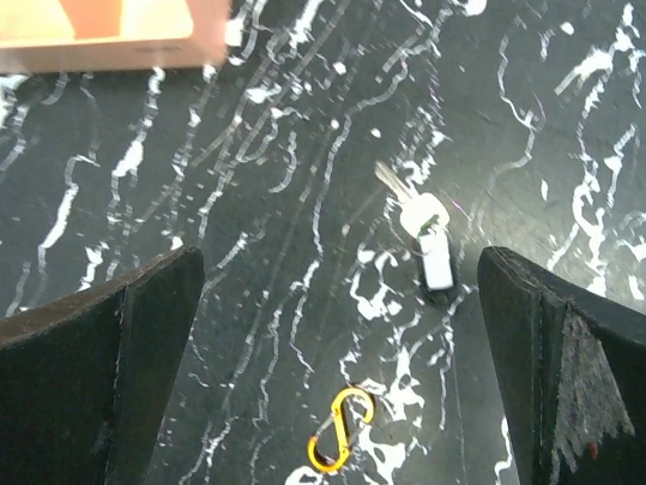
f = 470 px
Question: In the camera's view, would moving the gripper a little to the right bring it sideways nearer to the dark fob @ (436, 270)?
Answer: Yes

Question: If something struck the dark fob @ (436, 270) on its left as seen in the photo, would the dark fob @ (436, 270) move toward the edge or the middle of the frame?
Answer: The edge

